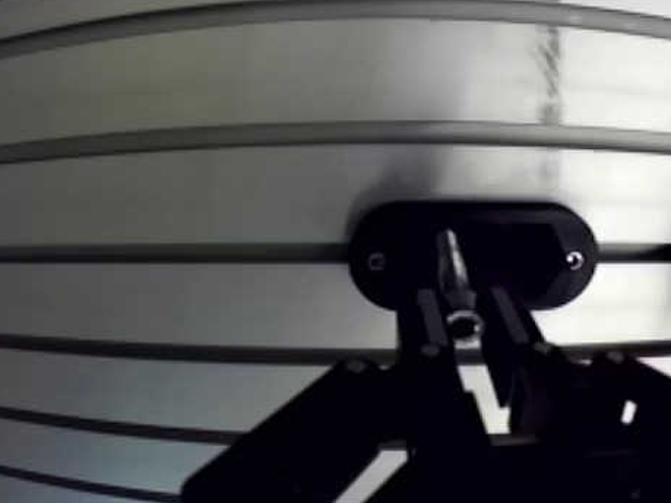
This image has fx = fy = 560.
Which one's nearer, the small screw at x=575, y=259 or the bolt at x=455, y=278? bolt
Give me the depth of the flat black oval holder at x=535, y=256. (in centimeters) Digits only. 21.5
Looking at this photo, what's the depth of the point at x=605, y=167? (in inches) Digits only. 8.4
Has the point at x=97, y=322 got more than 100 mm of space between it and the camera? yes
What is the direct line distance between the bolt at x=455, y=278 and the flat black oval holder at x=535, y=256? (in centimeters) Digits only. 5.1
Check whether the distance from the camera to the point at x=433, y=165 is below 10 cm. no
